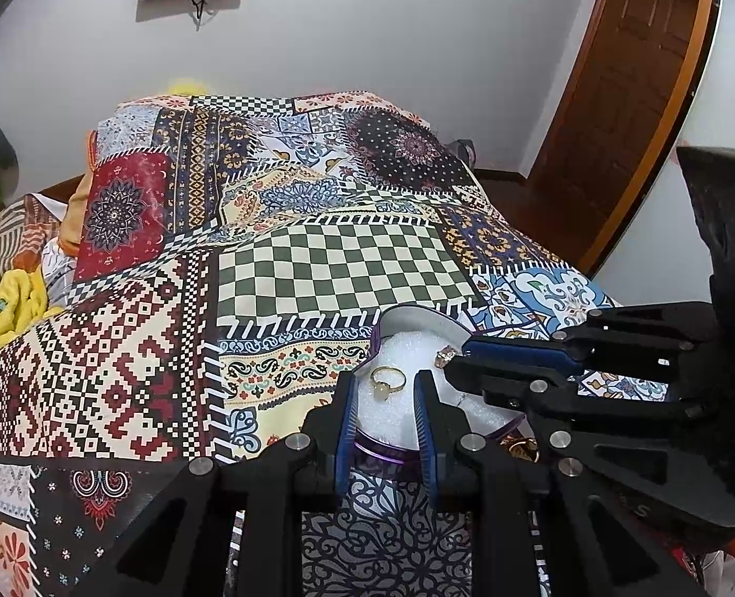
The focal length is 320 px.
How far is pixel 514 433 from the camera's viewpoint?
0.564 feet

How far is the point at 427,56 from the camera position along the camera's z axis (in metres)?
1.190

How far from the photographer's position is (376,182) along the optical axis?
53.8 centimetres

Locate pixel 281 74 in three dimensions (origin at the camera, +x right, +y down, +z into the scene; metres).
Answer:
(-0.371, -0.920, 1.059)

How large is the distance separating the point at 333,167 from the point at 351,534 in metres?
0.535

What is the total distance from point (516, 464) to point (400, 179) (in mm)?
575

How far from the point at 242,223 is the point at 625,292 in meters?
1.287

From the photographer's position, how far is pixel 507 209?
1.756 m

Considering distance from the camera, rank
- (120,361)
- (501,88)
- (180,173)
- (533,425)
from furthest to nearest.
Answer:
1. (501,88)
2. (180,173)
3. (120,361)
4. (533,425)

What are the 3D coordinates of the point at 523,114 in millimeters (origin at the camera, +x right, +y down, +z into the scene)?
(965, -1175, 1618)

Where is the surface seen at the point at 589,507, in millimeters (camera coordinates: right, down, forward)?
(49, 47, 47)

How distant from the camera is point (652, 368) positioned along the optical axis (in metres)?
0.095

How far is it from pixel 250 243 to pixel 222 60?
1.207m

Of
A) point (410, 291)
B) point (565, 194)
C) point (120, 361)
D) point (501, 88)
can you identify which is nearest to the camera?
point (120, 361)

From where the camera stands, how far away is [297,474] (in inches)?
2.79

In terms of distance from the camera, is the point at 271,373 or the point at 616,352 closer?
the point at 616,352

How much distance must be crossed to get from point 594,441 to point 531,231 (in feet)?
6.116

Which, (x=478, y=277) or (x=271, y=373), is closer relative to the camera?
(x=271, y=373)

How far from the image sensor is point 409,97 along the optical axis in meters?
1.344

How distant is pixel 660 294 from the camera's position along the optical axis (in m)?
0.799

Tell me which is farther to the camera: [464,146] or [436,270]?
[464,146]

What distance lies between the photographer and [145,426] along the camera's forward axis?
0.142 m

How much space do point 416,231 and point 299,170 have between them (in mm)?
237
